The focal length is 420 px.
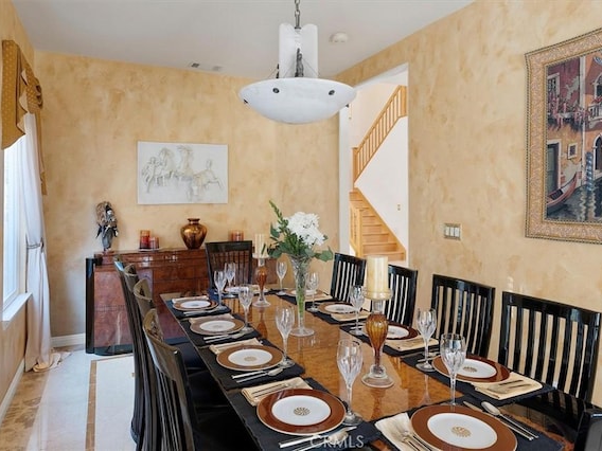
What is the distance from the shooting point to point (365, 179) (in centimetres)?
871

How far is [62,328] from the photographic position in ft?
13.8

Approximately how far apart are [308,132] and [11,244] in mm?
3313

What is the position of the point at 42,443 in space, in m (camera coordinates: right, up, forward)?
(-1.53, -1.29, 2.45)

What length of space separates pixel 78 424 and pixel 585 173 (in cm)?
352

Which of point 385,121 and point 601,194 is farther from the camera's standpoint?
point 385,121

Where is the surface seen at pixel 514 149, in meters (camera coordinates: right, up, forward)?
(1.48, 0.53, 2.91)

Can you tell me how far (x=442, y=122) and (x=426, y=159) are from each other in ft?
1.14

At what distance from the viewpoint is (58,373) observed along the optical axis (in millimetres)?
3469

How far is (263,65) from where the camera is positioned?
4.53 metres

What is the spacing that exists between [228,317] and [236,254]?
1.37 m

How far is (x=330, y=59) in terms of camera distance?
4.39 metres

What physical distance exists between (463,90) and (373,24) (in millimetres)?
951

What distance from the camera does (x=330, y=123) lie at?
514 centimetres

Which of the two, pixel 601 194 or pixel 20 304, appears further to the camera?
pixel 20 304

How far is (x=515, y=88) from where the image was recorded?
2.90 metres

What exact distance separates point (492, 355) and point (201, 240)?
296cm

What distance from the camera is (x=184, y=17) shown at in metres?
3.34

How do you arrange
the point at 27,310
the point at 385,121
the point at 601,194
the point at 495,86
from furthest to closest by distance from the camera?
the point at 385,121
the point at 27,310
the point at 495,86
the point at 601,194

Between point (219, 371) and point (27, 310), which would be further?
point (27, 310)

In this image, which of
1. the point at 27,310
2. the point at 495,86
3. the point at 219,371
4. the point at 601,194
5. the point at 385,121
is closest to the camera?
the point at 219,371

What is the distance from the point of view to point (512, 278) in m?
2.95

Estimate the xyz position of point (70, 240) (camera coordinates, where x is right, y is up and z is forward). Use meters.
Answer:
(-2.35, -0.16, 4.21)
